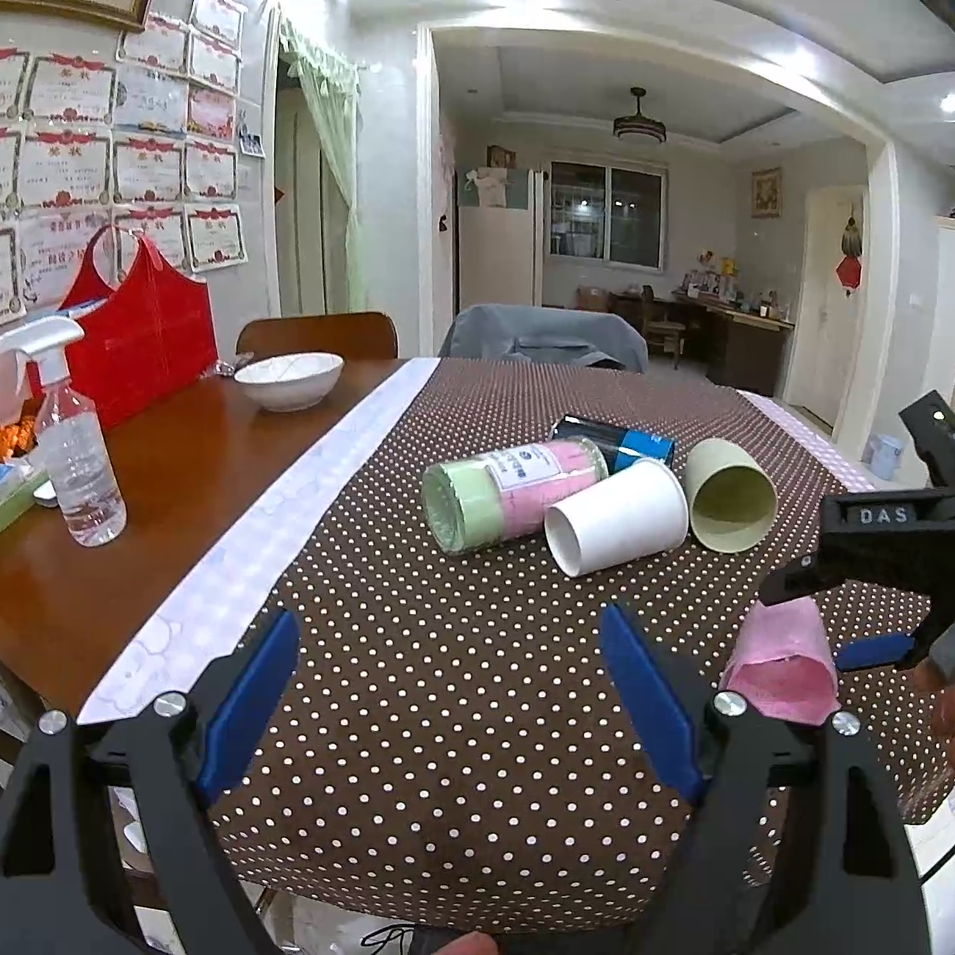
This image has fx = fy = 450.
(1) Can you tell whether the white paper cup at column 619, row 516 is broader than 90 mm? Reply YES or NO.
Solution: NO.
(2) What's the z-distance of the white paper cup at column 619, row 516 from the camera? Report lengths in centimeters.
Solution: 28.3
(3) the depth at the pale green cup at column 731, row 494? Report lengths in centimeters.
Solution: 34.3
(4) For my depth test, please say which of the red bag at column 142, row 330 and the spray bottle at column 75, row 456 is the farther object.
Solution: red bag
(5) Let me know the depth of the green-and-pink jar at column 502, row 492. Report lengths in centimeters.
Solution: 30.3
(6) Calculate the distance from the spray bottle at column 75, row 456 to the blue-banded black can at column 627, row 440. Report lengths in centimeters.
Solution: 49.1
